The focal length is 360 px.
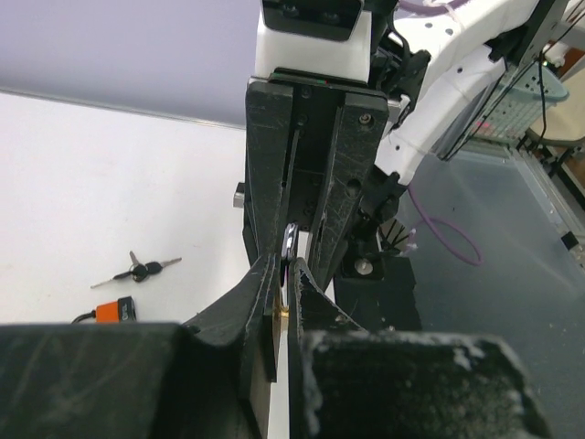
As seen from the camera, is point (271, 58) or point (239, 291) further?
point (271, 58)

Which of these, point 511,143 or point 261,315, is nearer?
point 261,315

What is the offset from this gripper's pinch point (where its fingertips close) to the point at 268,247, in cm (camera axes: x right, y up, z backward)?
(-1.0, 0.4, -3.1)

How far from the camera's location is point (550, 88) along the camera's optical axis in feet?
2.862

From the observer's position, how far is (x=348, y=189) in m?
0.182

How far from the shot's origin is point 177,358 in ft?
0.116

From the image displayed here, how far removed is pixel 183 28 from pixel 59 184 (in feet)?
1.116

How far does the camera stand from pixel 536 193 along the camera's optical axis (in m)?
0.827

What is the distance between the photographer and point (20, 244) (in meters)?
0.481

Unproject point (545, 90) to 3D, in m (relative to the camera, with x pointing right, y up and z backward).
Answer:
(0.608, 0.325, -0.864)

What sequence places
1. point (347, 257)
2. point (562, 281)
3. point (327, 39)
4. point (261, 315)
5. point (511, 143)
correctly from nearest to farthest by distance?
1. point (261, 315)
2. point (327, 39)
3. point (347, 257)
4. point (562, 281)
5. point (511, 143)

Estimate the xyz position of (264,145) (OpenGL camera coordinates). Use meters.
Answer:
(-0.016, 0.038, -0.177)

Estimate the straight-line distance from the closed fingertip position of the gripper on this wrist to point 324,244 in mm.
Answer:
37

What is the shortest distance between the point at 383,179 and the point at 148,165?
40.2cm

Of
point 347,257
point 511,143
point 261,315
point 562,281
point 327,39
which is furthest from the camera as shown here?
point 511,143

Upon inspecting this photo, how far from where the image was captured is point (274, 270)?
0.121m

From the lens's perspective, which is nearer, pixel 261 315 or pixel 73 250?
pixel 261 315

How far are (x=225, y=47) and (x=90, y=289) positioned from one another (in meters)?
0.477

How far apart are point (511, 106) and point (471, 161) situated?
0.616ft

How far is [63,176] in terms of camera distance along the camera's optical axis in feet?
1.867

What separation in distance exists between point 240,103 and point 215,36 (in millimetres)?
143

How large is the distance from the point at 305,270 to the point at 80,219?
0.517 meters

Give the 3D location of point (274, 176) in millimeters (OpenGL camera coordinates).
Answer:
(-11, 23, -180)

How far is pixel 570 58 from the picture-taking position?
3.596 ft

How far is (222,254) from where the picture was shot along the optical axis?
21.33 inches

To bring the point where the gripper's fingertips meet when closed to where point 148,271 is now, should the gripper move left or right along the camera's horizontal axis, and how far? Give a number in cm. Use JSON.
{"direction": "left", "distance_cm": 19.8}

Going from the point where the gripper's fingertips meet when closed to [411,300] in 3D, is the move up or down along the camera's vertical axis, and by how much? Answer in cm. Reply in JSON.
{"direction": "down", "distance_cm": 10.5}
